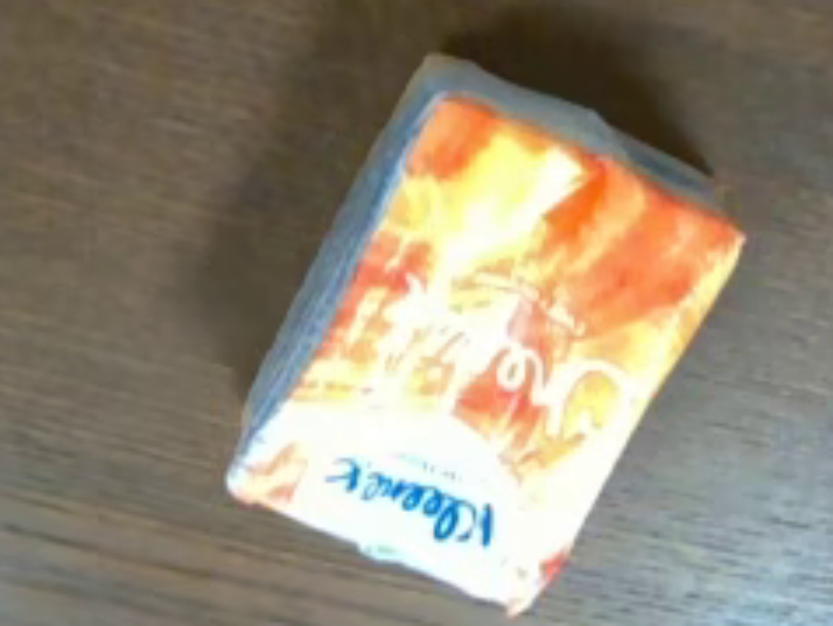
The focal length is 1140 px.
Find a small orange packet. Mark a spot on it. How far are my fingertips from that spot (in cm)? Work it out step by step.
Where the fingertips would meet: at (313, 594), depth ~ 9.5 cm
Small orange packet: at (526, 257), depth ~ 16.5 cm
Ahead = object depth - fingertip depth = 16.5 - 9.5 = 7.0 cm
Right of the fingertips ~ 3.0 cm
Down from the fingertips ~ -2.4 cm
Distance = sqrt(ahead**2 + right**2 + down**2) = sqrt(7.0**2 + 3.0**2 + (-2.4)**2) = 8.0 cm
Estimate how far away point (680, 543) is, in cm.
20.4
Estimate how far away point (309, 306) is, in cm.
18.5
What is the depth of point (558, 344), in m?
0.169
